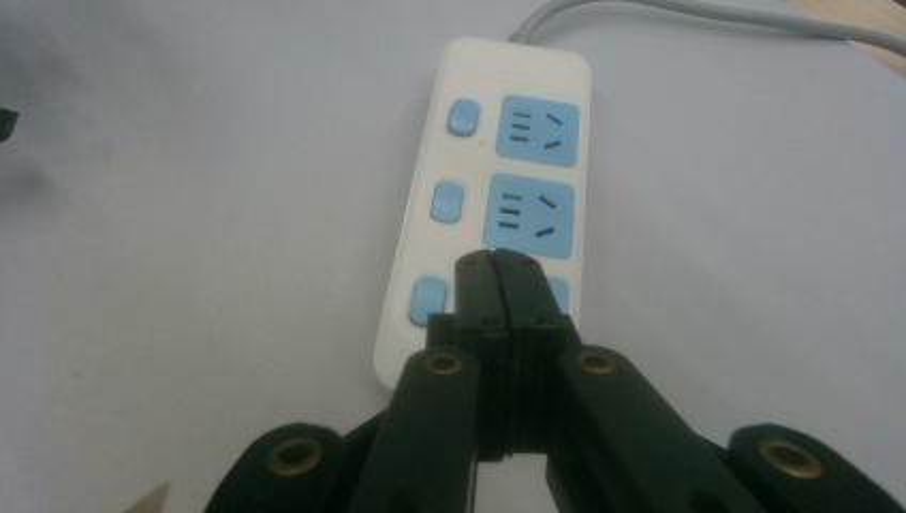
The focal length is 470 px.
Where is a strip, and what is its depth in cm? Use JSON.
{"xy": [503, 159], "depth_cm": 19.5}
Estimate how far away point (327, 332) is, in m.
0.192
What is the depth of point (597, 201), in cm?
22.3
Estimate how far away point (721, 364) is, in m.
0.195
